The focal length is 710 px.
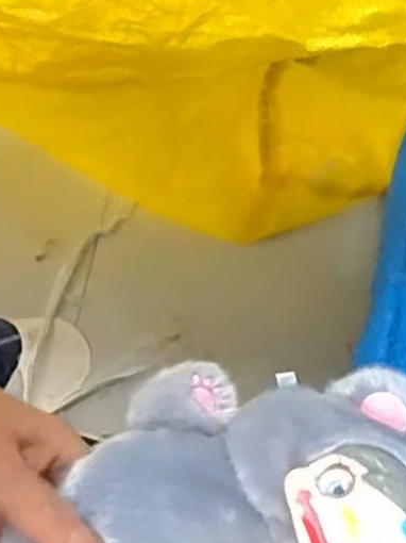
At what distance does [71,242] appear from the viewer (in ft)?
2.777

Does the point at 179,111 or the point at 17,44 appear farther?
the point at 179,111

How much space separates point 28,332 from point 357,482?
0.553 meters

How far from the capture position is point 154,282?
3.631ft

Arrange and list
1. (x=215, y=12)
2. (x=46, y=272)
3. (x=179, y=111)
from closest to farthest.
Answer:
(x=215, y=12), (x=179, y=111), (x=46, y=272)

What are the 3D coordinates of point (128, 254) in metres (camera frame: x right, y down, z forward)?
(-0.114, -0.027, 1.073)

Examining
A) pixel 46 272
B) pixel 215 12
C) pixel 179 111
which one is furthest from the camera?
pixel 46 272

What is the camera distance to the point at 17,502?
1.047 feet

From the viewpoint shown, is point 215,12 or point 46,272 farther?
point 46,272

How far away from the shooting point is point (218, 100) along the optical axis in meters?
0.751

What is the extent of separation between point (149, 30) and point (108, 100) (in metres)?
0.130

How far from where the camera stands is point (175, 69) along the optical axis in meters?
0.573

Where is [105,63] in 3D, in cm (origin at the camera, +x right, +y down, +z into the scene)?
(-8.1, -17.5, 57.4)

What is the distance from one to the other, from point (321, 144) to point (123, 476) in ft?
2.042

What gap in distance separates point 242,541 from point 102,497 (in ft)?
0.203

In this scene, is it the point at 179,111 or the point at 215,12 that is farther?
the point at 179,111

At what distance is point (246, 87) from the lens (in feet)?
2.525

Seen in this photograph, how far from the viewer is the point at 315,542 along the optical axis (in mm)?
330

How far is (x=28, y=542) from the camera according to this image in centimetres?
32.2

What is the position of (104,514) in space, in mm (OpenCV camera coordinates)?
(-44, 102, 331)

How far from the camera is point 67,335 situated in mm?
827

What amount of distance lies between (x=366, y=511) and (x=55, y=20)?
40.4cm
